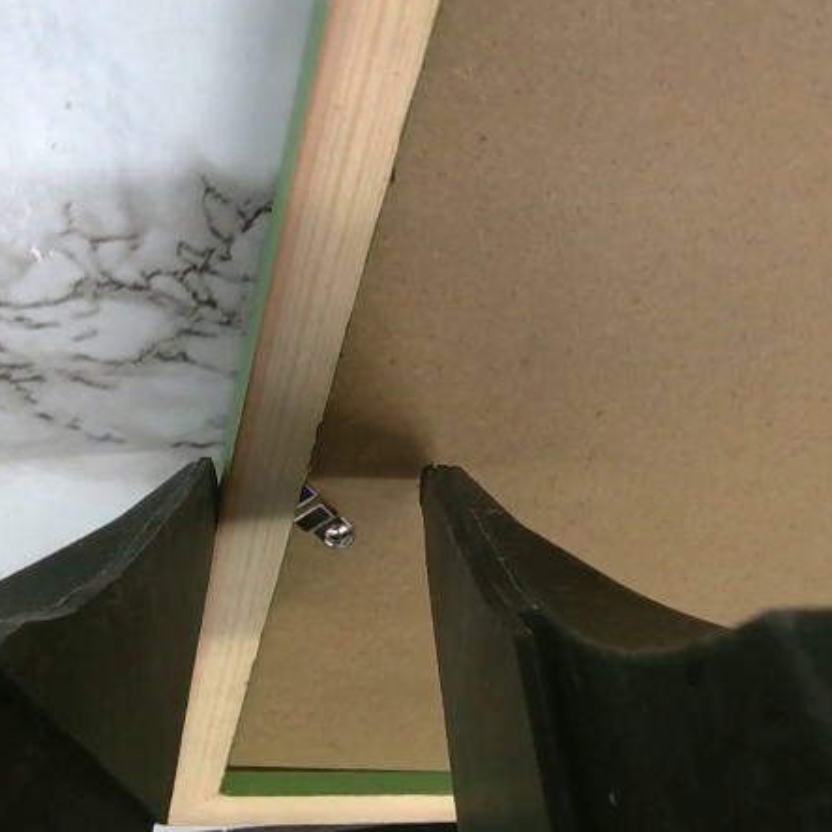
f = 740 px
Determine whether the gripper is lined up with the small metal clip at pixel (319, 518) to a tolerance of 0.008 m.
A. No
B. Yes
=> A.
